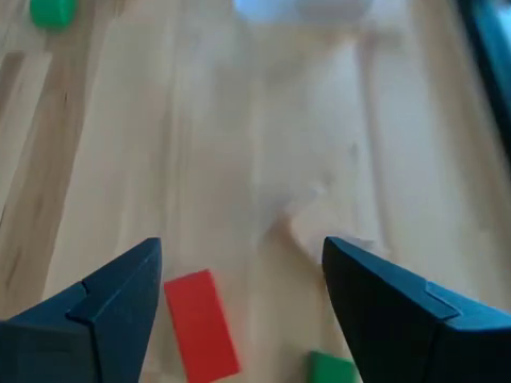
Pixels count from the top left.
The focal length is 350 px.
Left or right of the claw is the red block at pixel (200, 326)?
Left.
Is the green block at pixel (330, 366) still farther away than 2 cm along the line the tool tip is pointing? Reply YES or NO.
YES.
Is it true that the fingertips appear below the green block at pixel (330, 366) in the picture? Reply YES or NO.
NO.
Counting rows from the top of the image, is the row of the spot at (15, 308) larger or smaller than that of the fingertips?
Larger.
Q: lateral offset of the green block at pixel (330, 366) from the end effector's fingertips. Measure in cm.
Right: 5.5 cm.
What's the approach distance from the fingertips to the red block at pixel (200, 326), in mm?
66 mm.
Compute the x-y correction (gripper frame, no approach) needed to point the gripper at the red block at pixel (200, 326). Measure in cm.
Left: 1.8 cm / down: 8.8 cm.
